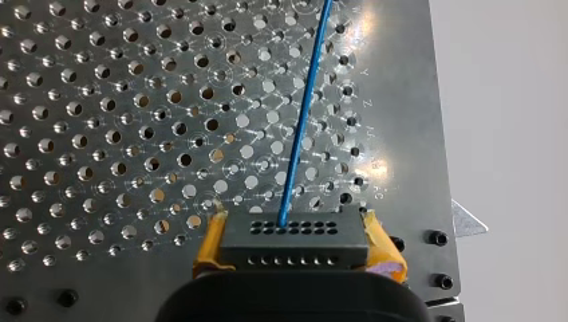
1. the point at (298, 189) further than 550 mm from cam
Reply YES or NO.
NO
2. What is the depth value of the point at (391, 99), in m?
I'd estimate 0.267 m.
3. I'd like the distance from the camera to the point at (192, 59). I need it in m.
It's about 0.252 m away.
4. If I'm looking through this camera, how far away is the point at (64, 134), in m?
Depth: 0.247 m.
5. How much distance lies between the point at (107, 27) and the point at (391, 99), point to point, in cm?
roughly 18.4 cm
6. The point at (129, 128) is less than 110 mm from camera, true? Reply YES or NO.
NO
